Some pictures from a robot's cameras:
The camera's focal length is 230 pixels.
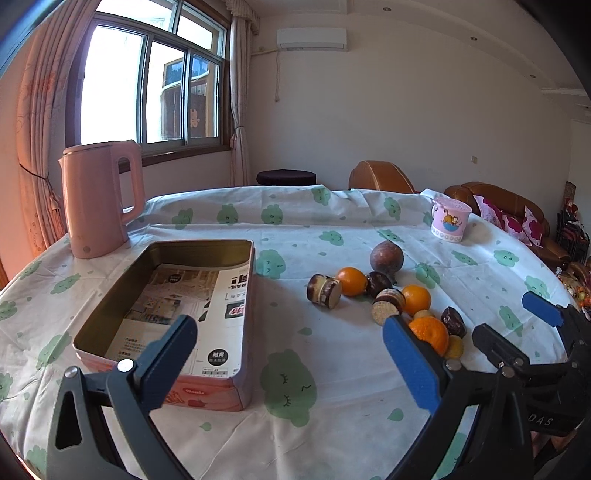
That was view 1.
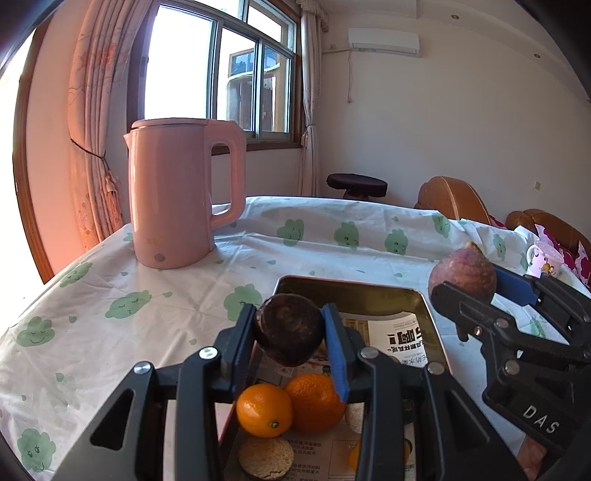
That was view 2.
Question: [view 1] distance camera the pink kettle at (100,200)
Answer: 29.7 centimeters

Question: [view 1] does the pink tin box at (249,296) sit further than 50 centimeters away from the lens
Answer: no

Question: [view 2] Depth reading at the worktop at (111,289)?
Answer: 23.8 centimeters

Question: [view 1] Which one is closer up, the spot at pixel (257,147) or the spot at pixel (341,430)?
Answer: the spot at pixel (341,430)

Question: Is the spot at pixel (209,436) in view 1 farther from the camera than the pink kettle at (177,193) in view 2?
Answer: no

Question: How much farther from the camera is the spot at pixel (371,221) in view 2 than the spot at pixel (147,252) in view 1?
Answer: 12.8 centimeters

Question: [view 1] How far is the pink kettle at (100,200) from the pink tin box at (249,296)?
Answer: 35.2 centimeters

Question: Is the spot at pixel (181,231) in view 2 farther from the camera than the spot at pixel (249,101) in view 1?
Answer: no

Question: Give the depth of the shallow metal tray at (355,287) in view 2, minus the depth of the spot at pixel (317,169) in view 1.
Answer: -221.8 centimeters

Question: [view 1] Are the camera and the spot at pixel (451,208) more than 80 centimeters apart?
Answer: no

